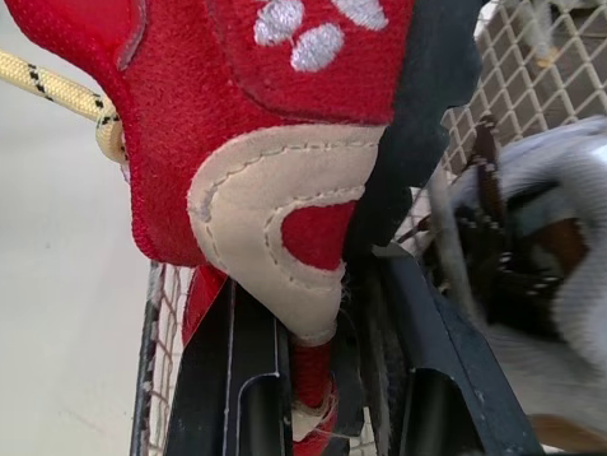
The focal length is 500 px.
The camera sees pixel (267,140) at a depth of 57 millimeters.
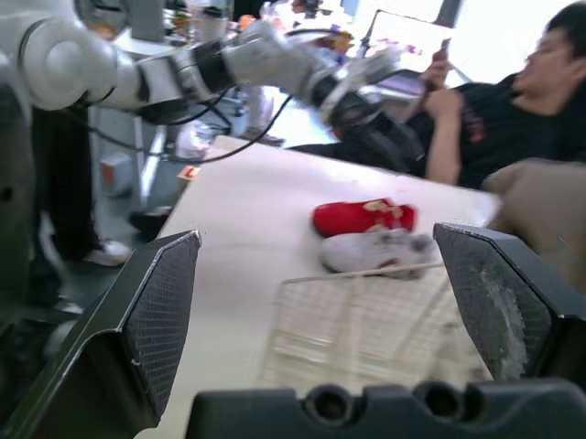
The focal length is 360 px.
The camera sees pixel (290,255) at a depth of 506 millimeters.
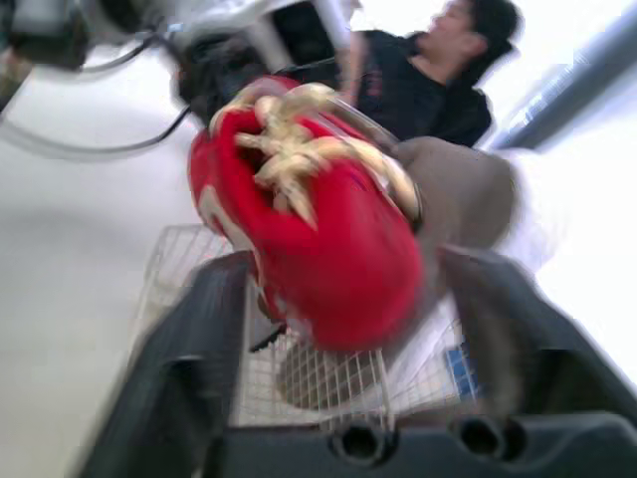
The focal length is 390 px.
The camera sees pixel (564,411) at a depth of 66 millimeters.
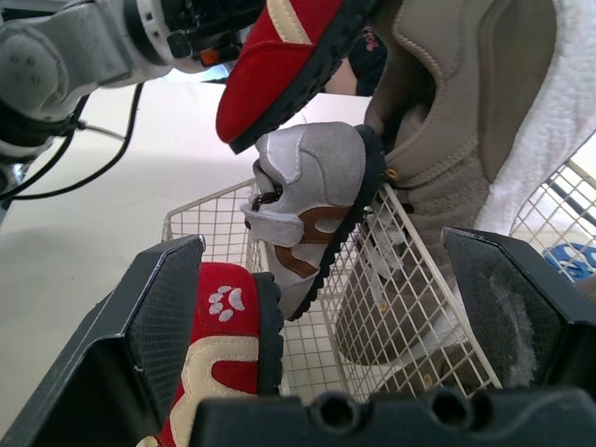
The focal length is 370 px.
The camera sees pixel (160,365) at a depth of 70 millimeters.
